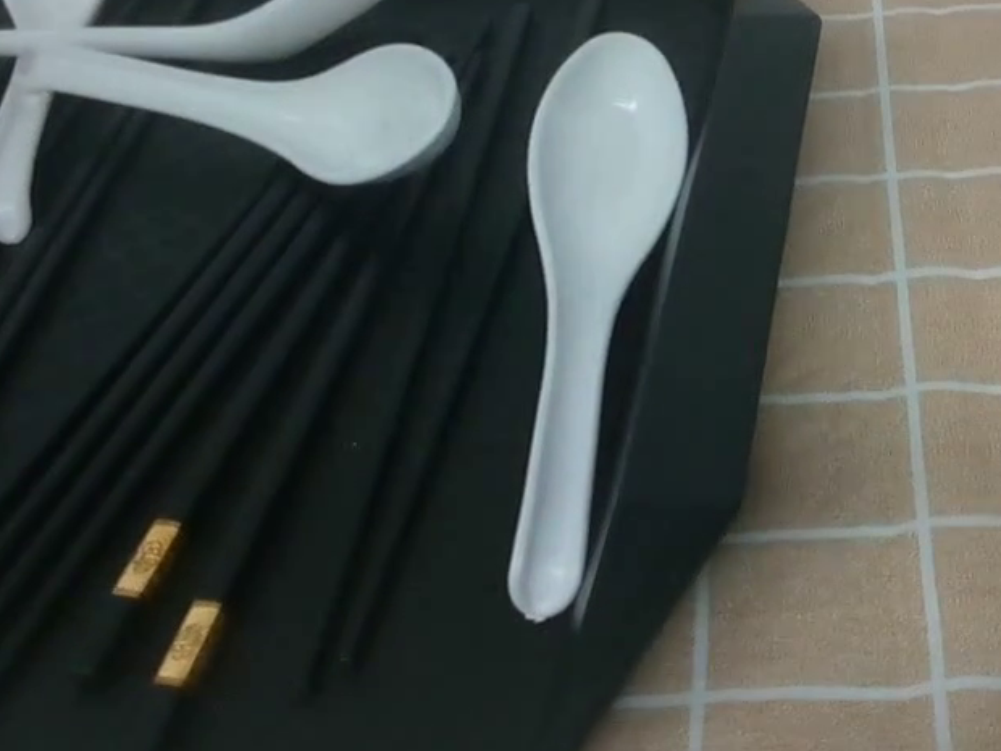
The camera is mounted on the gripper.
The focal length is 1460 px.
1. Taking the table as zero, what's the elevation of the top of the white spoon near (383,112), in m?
0.036
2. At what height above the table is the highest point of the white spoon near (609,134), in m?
0.032
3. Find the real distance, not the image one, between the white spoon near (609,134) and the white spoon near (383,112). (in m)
0.060
